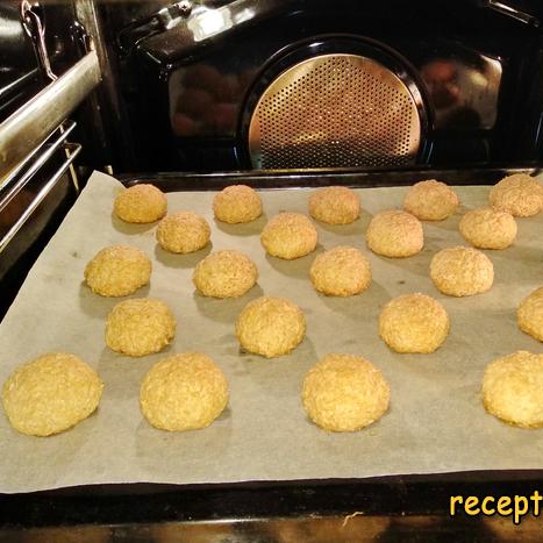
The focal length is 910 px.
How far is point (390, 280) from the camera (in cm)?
69.6
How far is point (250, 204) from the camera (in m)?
0.744
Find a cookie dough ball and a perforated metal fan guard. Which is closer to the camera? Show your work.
Cookie dough ball: at (50, 394), depth: about 56.6 cm
Perforated metal fan guard: at (335, 116), depth: about 75.0 cm
Depths: 56.6 < 75.0
Answer: cookie dough ball
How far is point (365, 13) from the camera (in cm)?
70.9
